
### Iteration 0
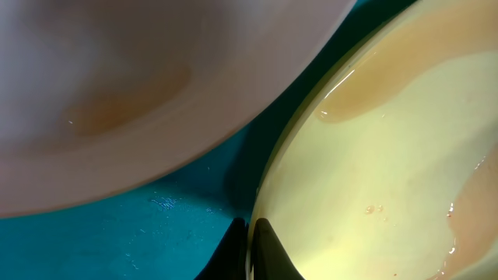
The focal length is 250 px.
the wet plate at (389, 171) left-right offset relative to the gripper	right by 5.8 centimeters

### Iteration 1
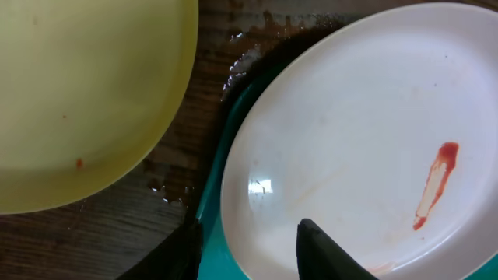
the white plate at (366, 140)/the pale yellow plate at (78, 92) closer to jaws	the white plate

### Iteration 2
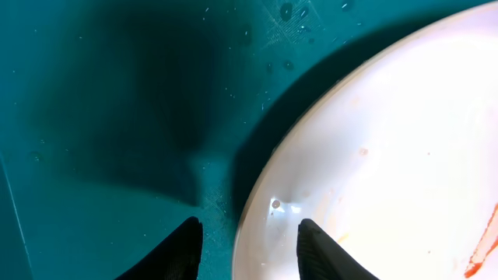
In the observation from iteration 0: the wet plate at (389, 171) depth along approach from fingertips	1.7 centimeters
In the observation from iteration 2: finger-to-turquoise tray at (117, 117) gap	6.3 centimeters
